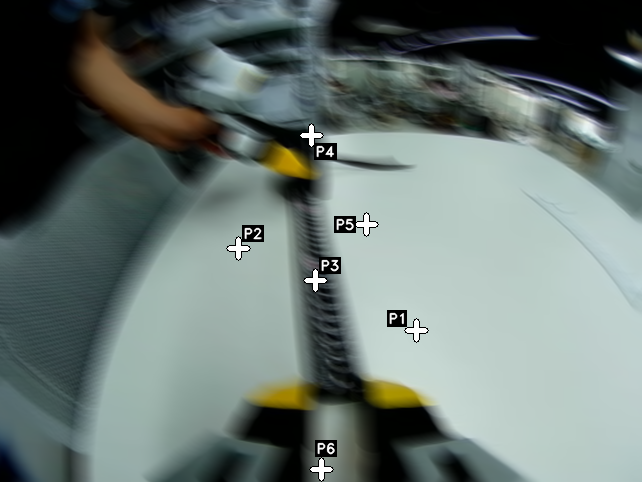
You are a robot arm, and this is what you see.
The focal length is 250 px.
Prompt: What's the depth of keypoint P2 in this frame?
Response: 23.7 centimeters

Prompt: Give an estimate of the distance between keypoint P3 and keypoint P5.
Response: 9.9 centimeters

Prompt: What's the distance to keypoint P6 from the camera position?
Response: 8.1 centimeters

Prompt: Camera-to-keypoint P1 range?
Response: 14.4 centimeters

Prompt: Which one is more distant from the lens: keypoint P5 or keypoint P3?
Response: keypoint P5

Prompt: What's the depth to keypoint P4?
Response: 28.5 centimeters

